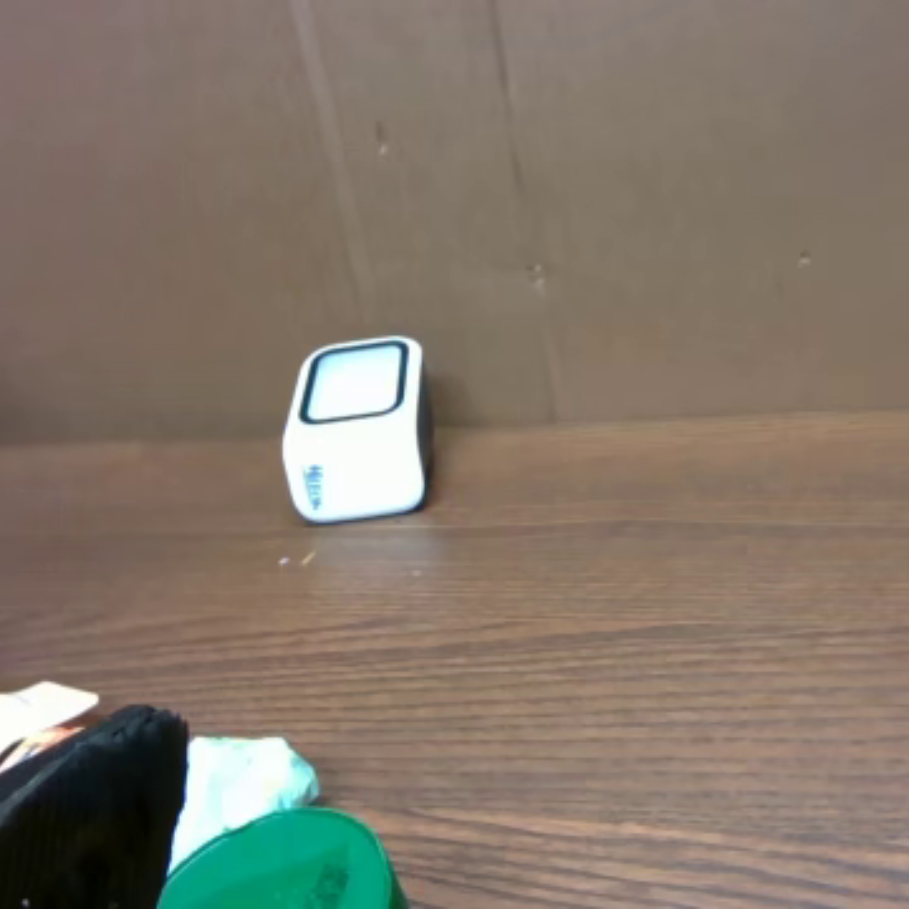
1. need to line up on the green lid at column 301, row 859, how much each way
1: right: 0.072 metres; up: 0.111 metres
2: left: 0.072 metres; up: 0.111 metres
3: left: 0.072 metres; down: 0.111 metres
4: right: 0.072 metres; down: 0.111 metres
3
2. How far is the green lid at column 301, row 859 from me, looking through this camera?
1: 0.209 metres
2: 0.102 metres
1
